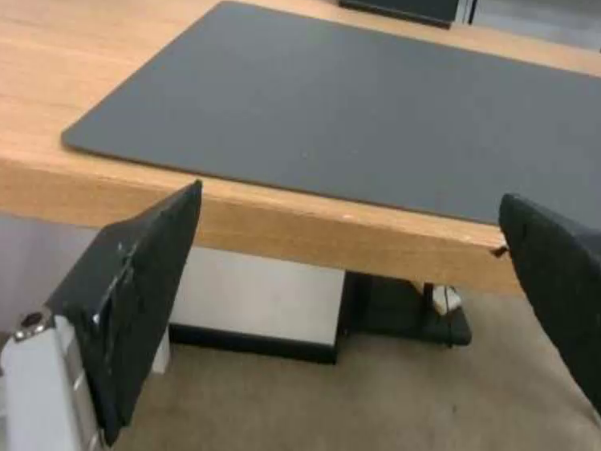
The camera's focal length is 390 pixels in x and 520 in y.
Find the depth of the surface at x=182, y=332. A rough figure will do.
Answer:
118 cm
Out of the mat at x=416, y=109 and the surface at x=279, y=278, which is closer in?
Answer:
the mat at x=416, y=109
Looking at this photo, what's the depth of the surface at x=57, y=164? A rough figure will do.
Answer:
22 cm
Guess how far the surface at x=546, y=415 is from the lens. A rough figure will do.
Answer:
116 cm
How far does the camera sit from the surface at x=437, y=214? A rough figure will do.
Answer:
23 cm
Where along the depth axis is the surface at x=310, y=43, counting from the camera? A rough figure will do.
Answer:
44 cm
